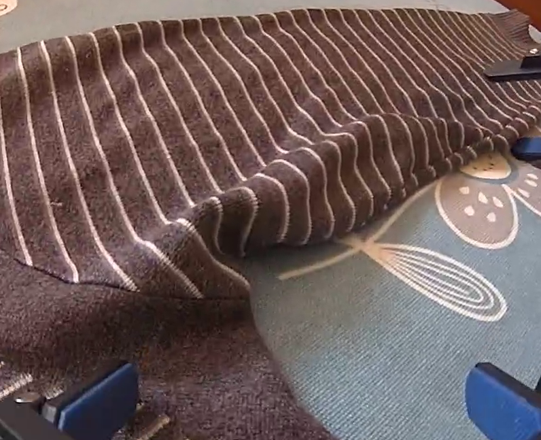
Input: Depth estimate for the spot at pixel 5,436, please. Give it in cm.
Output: Maybe 8.0 cm.
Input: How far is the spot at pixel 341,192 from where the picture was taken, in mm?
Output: 220 mm, roughly.
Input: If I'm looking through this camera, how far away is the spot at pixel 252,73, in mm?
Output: Roughly 288 mm from the viewpoint.
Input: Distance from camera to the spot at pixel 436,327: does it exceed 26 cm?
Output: No
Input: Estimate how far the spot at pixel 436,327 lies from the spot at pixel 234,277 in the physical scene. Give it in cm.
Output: 9.0 cm
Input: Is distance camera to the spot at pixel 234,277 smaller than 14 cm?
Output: No
